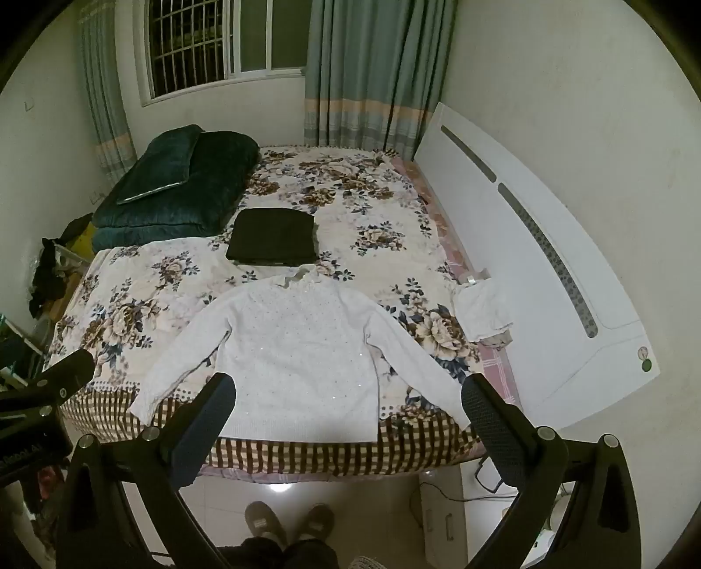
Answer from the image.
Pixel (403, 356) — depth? Roughly 77.9 centimeters.
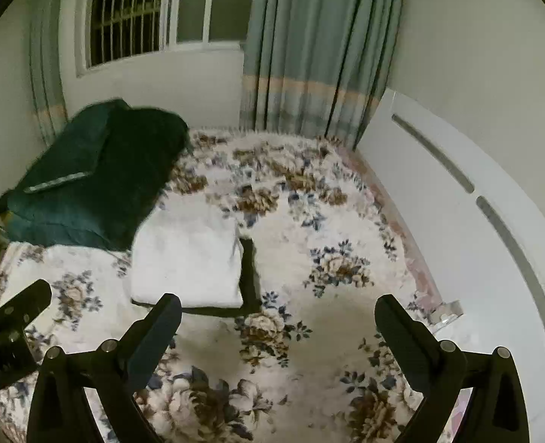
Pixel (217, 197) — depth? Roughly 85.3 centimeters.
